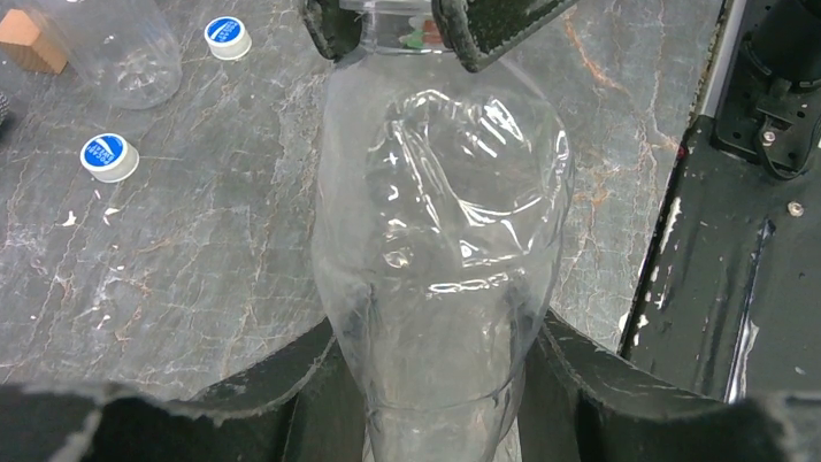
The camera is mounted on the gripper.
Question: As a diptych made by cutting this image in two, which panel shows the cap located at x=109, y=158, right or left?
Answer: Left

Question: If the cap located at x=109, y=158 switched sides relative to the gripper, would it end up on the camera's left?
Answer: No

